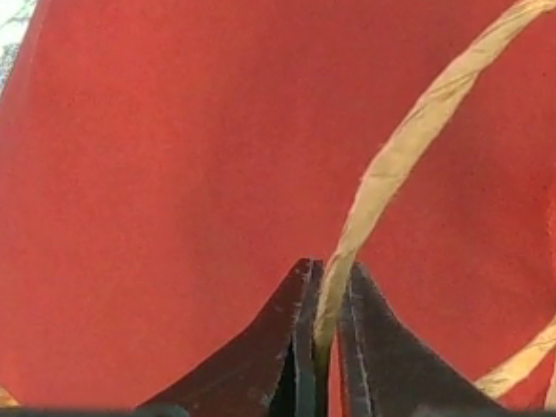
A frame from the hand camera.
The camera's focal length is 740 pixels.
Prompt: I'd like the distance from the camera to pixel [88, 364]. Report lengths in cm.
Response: 18.4cm.

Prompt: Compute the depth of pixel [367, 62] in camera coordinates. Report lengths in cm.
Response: 15.3cm.

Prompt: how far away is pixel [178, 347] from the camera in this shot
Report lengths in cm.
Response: 17.5cm.

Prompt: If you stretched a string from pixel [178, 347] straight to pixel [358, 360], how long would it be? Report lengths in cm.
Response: 8.8cm.

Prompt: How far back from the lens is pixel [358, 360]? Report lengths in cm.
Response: 9.5cm.

